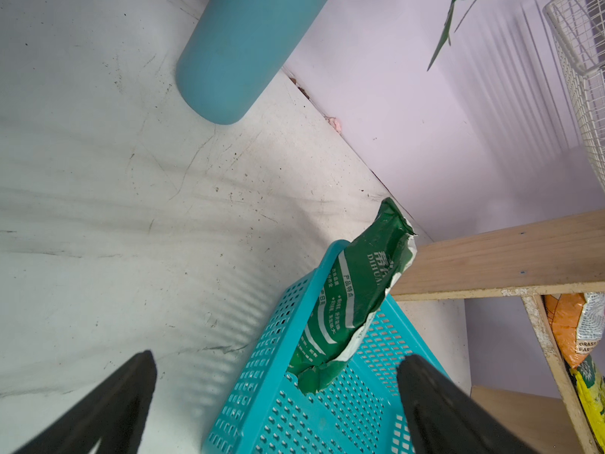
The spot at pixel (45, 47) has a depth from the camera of 217mm.
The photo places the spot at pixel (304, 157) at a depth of 447mm.
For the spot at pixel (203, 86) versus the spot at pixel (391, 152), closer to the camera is the spot at pixel (203, 86).
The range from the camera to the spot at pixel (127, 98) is 259mm.
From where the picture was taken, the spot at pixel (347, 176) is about 530mm away.
